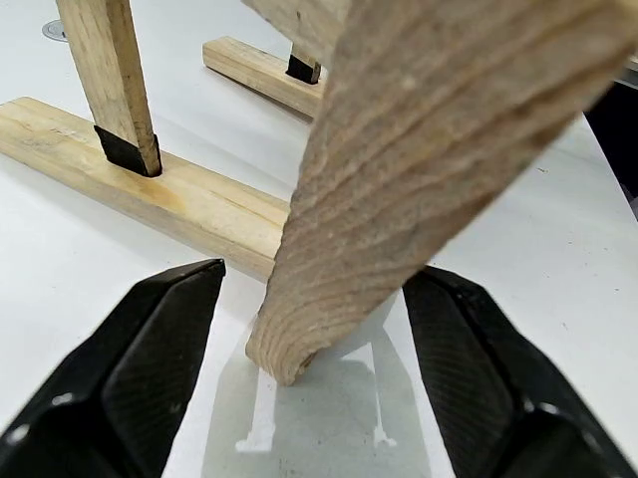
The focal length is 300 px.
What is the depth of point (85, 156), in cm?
15.8
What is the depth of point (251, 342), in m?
0.124
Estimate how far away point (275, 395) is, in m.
0.124
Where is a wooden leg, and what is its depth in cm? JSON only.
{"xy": [440, 110], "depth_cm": 4.8}
